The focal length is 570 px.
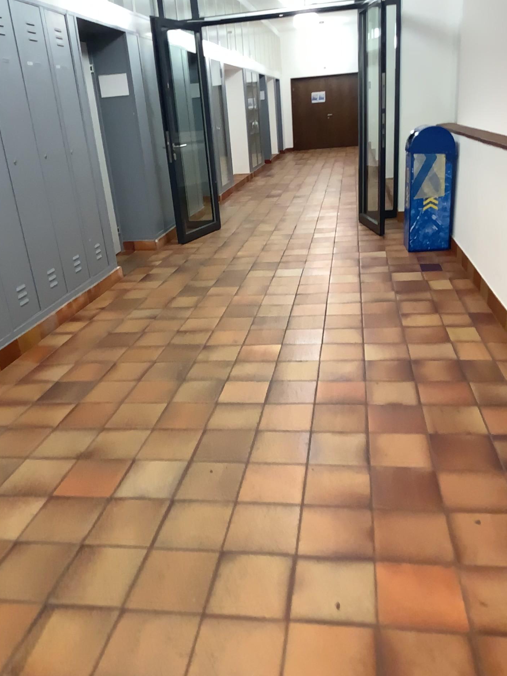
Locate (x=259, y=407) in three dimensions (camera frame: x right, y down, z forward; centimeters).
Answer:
(3, 34, 279)

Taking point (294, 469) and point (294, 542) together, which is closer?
point (294, 542)

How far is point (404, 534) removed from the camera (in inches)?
75.2

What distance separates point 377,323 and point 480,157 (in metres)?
1.61

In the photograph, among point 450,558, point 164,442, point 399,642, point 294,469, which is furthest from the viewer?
point 164,442

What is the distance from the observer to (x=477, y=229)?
434 centimetres

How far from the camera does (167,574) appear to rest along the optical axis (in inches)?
71.5

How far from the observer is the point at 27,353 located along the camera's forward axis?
364 cm

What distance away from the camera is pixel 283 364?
3220mm

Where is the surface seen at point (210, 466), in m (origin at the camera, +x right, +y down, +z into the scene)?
(-0.18, 0.53, 2.36)

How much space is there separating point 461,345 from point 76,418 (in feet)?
7.02

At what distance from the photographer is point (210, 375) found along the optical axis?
3161 mm

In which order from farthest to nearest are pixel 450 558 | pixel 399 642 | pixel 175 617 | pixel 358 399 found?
1. pixel 358 399
2. pixel 450 558
3. pixel 175 617
4. pixel 399 642

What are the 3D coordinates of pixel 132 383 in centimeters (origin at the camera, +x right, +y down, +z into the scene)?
(-66, 25, 315)

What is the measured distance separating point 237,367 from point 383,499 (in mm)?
1344

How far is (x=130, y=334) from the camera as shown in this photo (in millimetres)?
3835

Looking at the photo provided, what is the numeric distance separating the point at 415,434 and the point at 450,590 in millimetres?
859

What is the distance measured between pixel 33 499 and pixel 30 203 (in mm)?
2247

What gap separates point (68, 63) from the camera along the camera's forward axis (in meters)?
4.43

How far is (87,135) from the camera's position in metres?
4.73

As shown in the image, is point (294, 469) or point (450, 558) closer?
point (450, 558)

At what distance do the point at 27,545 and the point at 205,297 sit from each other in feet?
8.80

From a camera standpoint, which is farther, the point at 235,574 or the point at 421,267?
the point at 421,267
